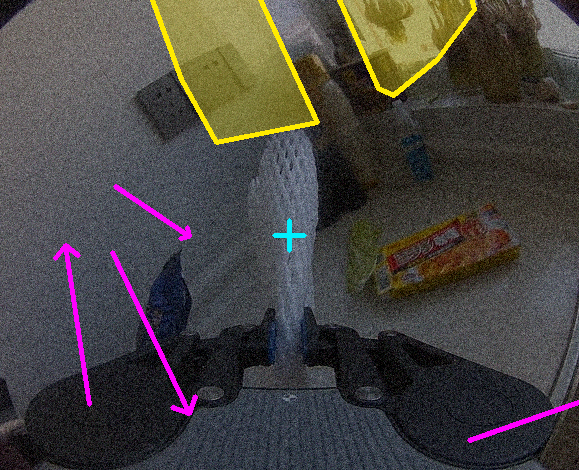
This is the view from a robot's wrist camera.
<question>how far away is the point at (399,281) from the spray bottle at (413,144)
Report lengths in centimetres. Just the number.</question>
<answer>22</answer>
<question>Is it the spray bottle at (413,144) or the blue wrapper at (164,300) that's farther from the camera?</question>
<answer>spray bottle</answer>
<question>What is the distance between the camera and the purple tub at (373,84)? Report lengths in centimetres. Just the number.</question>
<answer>37</answer>
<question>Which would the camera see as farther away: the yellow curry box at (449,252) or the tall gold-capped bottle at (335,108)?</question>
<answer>tall gold-capped bottle</answer>
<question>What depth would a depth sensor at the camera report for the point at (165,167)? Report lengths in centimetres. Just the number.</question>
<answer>34</answer>
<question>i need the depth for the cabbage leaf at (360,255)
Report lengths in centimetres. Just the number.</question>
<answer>33</answer>
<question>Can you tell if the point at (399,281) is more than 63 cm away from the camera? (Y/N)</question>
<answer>N</answer>
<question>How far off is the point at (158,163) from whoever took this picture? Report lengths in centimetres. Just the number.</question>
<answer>33</answer>
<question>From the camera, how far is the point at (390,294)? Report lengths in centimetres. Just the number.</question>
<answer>26</answer>
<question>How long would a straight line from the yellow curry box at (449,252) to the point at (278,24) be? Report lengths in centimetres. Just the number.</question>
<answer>46</answer>
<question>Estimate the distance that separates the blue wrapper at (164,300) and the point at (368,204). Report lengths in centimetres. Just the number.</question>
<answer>33</answer>
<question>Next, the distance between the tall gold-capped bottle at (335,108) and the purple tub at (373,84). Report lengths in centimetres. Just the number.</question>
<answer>9</answer>
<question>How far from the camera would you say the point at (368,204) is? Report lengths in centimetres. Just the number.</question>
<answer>42</answer>
